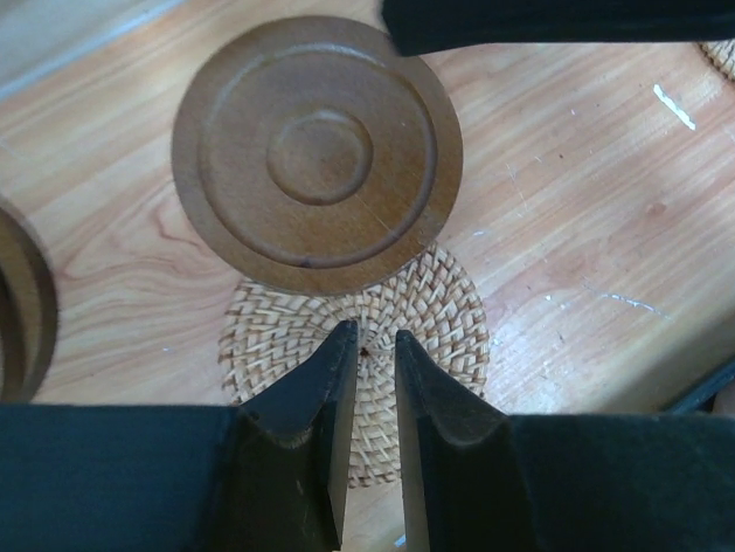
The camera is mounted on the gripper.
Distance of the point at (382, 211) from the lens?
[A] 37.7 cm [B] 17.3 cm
[B] 17.3 cm

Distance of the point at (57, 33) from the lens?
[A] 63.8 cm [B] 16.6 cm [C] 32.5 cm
[B] 16.6 cm

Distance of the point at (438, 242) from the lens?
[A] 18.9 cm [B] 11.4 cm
[A] 18.9 cm

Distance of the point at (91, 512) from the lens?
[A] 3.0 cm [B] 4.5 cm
[A] 3.0 cm

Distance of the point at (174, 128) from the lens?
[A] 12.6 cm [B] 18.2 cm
[B] 18.2 cm

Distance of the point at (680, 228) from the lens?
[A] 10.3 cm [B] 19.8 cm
[B] 19.8 cm

